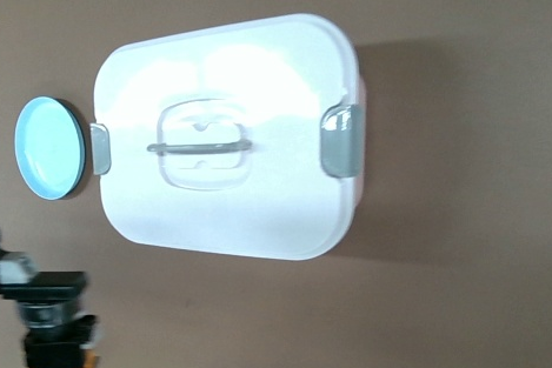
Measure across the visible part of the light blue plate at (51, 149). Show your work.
Actual size ≈ 18.1 cm
Edge pixels: (50, 98), (50, 199)
Size in pixels = 199 − 98 = 101 px
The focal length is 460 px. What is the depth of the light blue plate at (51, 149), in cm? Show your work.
Distance from the camera = focal length × actual size / size in pixels = 460 × 18.1 / 101 = 82.4 cm
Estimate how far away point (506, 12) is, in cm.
46.2
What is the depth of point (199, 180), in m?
0.509
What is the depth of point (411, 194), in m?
0.543
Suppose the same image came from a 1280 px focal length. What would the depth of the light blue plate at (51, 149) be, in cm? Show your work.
Distance from the camera = focal length × actual size / size in pixels = 1280 × 18.1 / 101 = 229.4 cm
